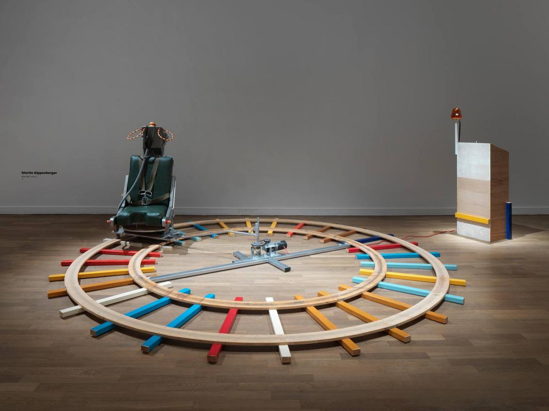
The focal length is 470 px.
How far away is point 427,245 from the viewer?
5328 mm

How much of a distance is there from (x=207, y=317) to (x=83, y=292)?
1.08 metres

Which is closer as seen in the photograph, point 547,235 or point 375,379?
point 375,379

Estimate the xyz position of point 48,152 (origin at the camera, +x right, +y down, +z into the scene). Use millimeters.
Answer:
(-3439, -802, 7184)

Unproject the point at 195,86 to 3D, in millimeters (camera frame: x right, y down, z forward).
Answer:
(-1190, -1787, 7078)

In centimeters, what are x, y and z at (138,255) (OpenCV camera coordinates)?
(-134, 49, 465)

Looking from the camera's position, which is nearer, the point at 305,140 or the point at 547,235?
the point at 547,235

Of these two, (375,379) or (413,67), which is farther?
(413,67)

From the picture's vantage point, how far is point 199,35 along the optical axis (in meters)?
7.00

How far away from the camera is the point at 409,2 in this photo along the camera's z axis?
6.96m

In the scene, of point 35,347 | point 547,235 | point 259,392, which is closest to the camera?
point 259,392

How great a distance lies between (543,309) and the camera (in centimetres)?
345

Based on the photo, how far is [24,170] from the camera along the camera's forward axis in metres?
7.21

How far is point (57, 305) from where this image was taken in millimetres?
3529

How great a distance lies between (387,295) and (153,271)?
2.07 meters

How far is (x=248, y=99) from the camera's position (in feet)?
23.4

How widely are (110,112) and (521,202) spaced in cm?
645

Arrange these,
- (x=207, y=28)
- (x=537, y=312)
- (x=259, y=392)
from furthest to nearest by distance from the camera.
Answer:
(x=207, y=28)
(x=537, y=312)
(x=259, y=392)

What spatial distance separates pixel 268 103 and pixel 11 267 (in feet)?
13.7

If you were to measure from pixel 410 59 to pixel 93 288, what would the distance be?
18.2 feet

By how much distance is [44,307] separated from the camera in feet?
11.5

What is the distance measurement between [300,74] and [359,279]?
4032mm

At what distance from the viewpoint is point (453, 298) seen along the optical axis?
3.55 m
